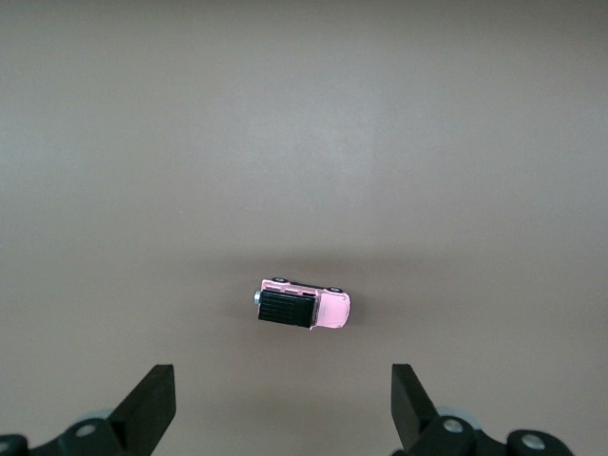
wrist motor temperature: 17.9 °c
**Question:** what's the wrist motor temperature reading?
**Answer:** the wrist motor is at 17.9 °c.

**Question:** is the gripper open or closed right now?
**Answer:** it's open

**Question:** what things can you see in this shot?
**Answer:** a pink and black toy car, gripper fingers

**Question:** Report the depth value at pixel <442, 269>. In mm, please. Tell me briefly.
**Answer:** I'd estimate 526 millimeters.

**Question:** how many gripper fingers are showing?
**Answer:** there are two gripper fingers showing.

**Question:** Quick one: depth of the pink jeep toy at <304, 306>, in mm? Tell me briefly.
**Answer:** I'd say 483 millimeters.

